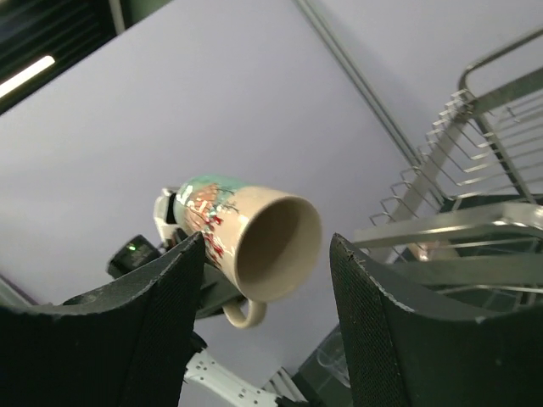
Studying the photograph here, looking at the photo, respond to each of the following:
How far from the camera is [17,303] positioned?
70.7 centimetres

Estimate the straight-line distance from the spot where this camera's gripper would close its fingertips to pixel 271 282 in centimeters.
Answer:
13.9

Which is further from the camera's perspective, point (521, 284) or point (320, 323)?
point (320, 323)

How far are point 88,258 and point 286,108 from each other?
627 mm

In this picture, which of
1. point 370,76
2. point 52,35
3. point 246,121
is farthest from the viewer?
point 52,35

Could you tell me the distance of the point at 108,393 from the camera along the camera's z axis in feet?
0.213

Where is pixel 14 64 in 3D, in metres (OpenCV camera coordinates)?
(-1.746, -0.938, 2.226)

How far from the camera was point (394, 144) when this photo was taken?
40.58 inches

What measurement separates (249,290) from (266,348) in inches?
28.35

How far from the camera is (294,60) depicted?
92.8 cm

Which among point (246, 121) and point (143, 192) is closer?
point (143, 192)

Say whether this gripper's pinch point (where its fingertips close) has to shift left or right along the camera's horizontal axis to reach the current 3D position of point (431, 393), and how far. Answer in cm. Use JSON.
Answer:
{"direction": "right", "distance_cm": 3.1}

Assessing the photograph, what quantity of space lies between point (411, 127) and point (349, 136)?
18.3cm

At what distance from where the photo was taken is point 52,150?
74.4cm

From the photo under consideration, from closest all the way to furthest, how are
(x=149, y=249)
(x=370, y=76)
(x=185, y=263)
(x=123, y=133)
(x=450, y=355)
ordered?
1. (x=450, y=355)
2. (x=185, y=263)
3. (x=149, y=249)
4. (x=123, y=133)
5. (x=370, y=76)

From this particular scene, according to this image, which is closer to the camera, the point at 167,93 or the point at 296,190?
the point at 167,93

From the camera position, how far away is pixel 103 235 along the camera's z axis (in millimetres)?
779

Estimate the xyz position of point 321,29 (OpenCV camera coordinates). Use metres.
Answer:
(0.137, -0.493, 0.934)

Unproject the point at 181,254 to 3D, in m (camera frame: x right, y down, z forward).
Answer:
(-0.032, 0.018, 0.117)

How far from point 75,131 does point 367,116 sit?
0.785 meters

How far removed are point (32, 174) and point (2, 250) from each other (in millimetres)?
177

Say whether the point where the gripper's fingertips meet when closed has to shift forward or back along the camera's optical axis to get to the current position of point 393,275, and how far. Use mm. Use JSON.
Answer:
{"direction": "back", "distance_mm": 51}

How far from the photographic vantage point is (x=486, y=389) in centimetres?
4.5

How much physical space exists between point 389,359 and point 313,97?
0.941m

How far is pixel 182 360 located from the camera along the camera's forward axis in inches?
4.23

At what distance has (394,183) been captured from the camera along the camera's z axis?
1032 mm

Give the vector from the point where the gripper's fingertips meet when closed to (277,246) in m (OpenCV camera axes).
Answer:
(0.007, 0.020, 0.148)
